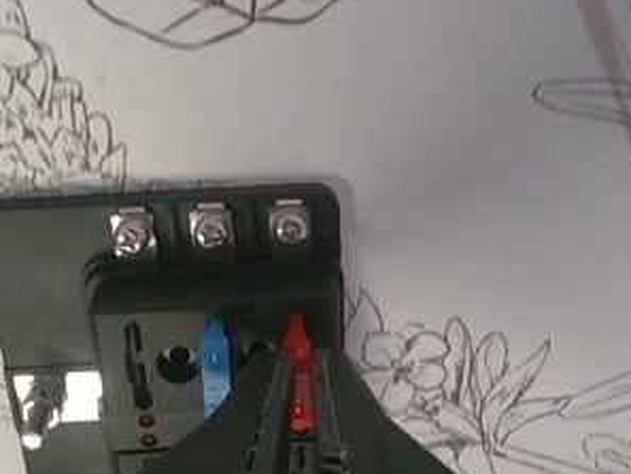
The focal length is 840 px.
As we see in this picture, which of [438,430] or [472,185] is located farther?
[438,430]

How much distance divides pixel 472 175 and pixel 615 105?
3.1 centimetres

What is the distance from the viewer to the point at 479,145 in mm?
167

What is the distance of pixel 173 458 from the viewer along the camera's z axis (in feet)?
0.302

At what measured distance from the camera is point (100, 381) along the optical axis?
6.57 inches

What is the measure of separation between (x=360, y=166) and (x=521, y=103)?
0.111 feet

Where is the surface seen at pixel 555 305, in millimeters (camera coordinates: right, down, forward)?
(52, 15, 182)

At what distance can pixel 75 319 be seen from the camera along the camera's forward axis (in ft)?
0.552

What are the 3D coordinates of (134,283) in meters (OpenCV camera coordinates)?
(-0.035, 0.009, 0.162)

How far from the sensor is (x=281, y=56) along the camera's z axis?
157mm

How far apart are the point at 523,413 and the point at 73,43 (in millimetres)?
126

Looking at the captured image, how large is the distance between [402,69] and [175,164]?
0.047 m

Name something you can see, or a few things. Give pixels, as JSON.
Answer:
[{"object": "seated red fuse", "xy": [300, 343]}]

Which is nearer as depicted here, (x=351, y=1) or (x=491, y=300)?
(x=351, y=1)

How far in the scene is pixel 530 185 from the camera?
171 mm

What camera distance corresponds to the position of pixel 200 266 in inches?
6.49

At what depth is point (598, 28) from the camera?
0.160 metres
